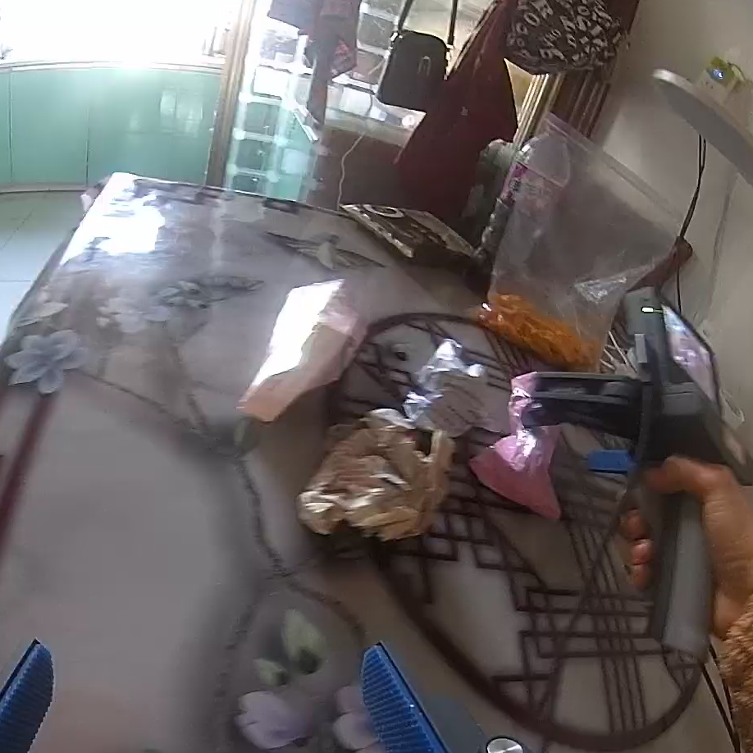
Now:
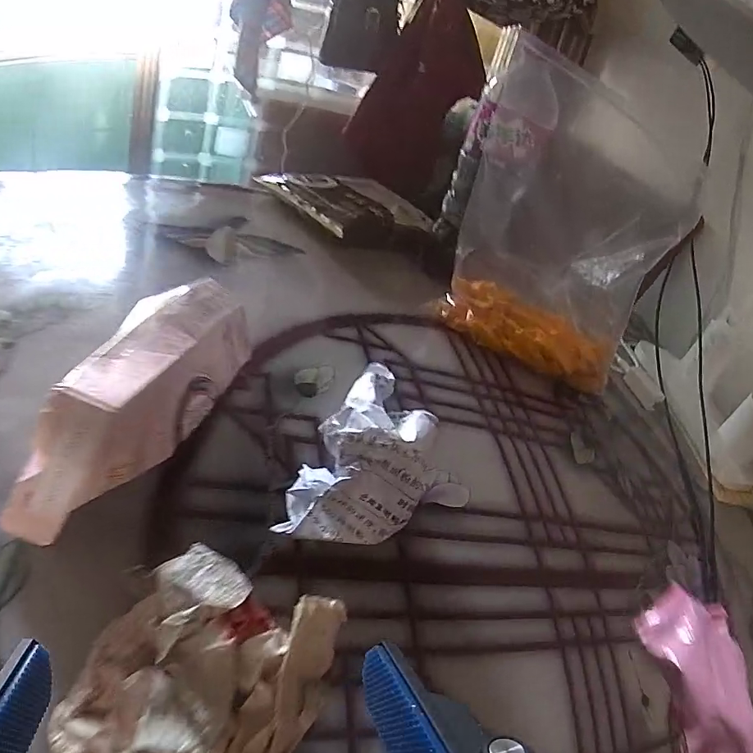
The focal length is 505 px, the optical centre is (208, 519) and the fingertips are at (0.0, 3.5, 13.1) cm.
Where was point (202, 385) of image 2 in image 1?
[351, 341]
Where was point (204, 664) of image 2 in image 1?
[403, 451]
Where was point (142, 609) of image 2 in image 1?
[360, 433]
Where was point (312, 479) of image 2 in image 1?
[416, 399]
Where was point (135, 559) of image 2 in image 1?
[325, 431]
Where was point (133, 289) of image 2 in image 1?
[278, 280]
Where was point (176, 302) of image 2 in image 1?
[340, 290]
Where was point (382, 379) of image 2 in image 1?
[455, 347]
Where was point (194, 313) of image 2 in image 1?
[350, 299]
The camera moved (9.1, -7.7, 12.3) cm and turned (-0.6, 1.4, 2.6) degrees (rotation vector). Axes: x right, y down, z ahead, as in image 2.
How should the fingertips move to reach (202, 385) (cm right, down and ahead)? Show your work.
Match in image 1: (351, 341)
Lens distortion: too large to triangulate
Depth by eye: about 21.6 cm
Right of the camera: about -0.3 cm
Down from the camera: about -5.9 cm
Offset = (right, down, depth) - fingertips = (-0.3, -5.9, 21.6) - (0.0, 3.5, 13.1) = (-0.3, -9.4, 8.5) cm
Between the fingers? no
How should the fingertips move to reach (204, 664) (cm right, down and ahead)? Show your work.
Match in image 1: (403, 451)
Lens distortion: small
Corrected for the turn = (403, 451) rotated by (0.6, -1.4, -2.6) degrees = (386, 438)
Disparity in y = 438 - 664 = -226 px
Pixels from centre = 438 - 519 = -81 px
Depth = (focal length * move down - pixels from centre * move ahead) / disparity = (505 * (-7.7) - (-81) * 12.3) / (-226) = (-3888.5 - (-996.3)) / (-226) = -2892.2 / (-226) = 12.8 cm
Right of the camera = (x - centre x) * depth / focal length = (204 - 208) * 12.8 / 505 = -0.1 cm
Down from the camera = (y - centre y) * depth / focal length = (664 - 519) * 12.8 / 505 = 3.7 cm
Offset = (right, down, depth) - fingertips = (-0.1, 3.7, 12.8) - (0.0, 3.5, 13.1) = (-0.1, 0.2, -0.3) cm
Between the fingers? yes
